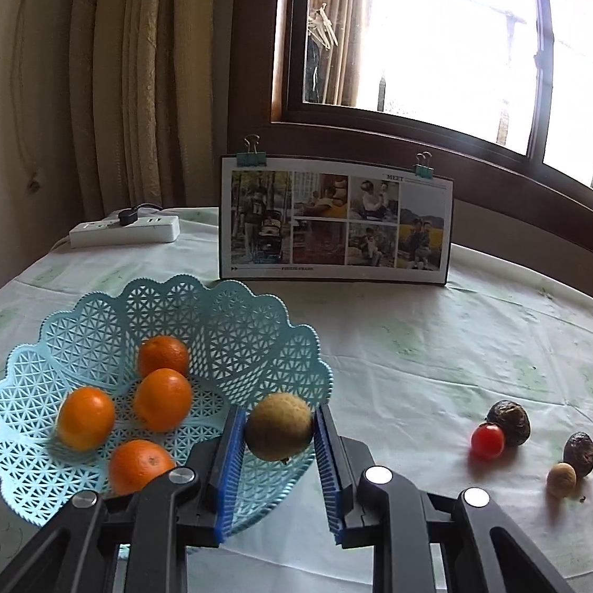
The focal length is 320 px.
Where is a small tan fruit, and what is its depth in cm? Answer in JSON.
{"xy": [279, 427], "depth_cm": 10.9}
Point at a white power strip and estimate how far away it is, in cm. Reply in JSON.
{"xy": [159, 228], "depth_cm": 43.6}
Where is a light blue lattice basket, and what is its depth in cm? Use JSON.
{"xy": [247, 351], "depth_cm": 24.0}
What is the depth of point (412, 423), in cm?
21.8
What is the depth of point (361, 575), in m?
0.14
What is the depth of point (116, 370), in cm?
23.4
